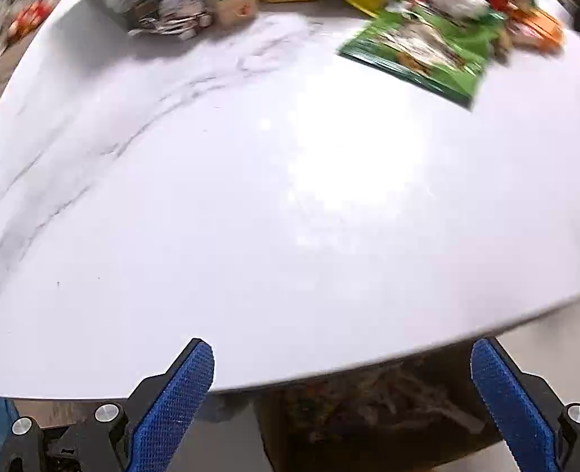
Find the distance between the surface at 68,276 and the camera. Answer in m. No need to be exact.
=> Approximately 0.19 meters.
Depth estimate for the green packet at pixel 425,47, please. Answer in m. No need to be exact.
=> Approximately 0.23 meters.
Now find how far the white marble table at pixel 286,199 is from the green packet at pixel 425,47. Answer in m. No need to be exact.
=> Approximately 0.17 meters.
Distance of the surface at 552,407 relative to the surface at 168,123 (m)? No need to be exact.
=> Approximately 0.26 meters.
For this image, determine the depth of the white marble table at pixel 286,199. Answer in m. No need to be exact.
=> Approximately 0.20 meters.
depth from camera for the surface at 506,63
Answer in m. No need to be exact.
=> Approximately 0.24 meters.
